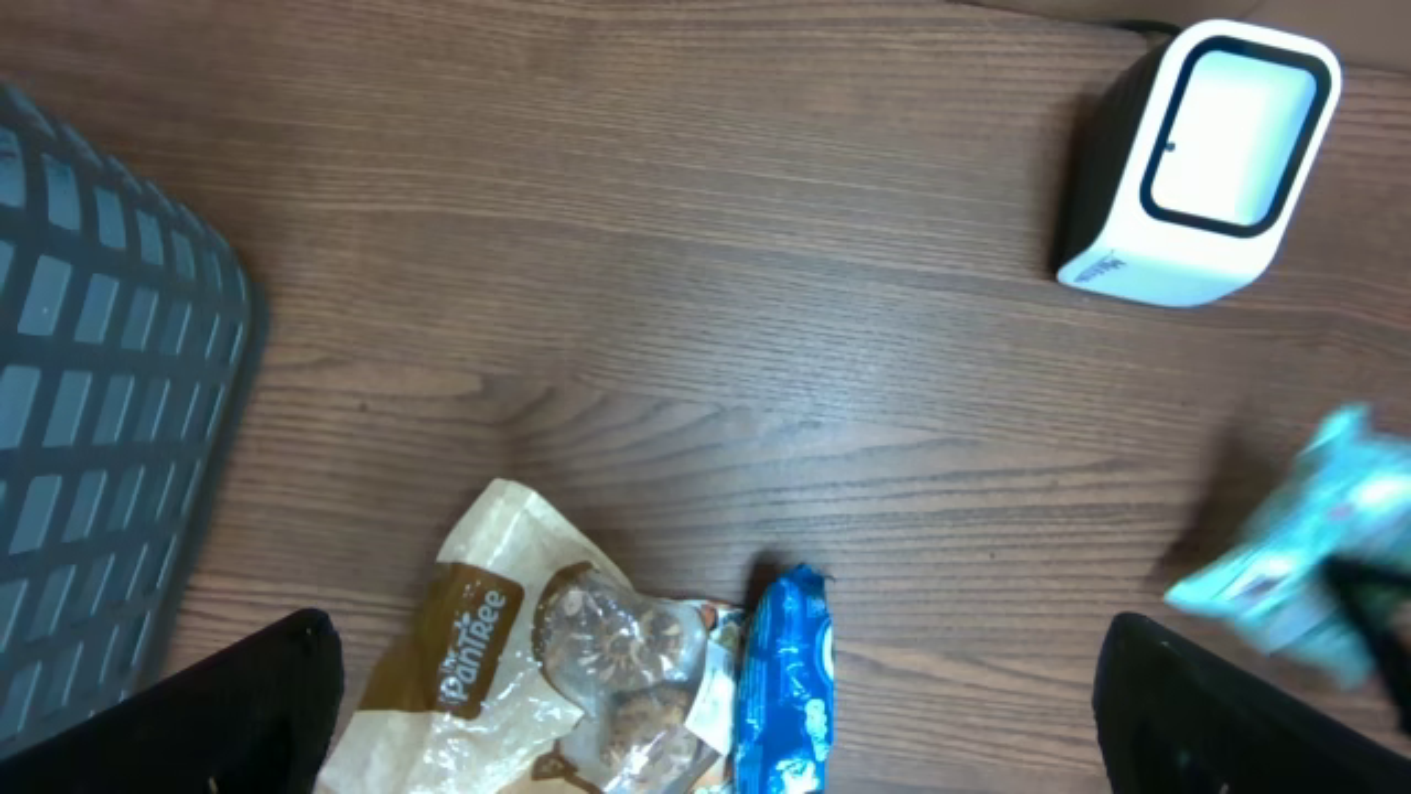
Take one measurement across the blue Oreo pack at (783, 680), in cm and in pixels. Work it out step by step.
Actual size ≈ 4.6 cm
Edge pixels: (739, 680), (832, 680)
Apparent size = 832 - 739 = 93 px
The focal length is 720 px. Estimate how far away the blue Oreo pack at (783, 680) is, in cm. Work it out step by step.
Distance from the camera = focal length * actual size / apparent size = 720 * 4.6 / 93 = 35.6 cm
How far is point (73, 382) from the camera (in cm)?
25.1
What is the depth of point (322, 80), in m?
0.40
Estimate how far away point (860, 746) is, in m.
0.39
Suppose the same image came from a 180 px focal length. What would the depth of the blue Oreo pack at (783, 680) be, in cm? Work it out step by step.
Distance from the camera = focal length * actual size / apparent size = 180 * 4.6 / 93 = 8.9 cm
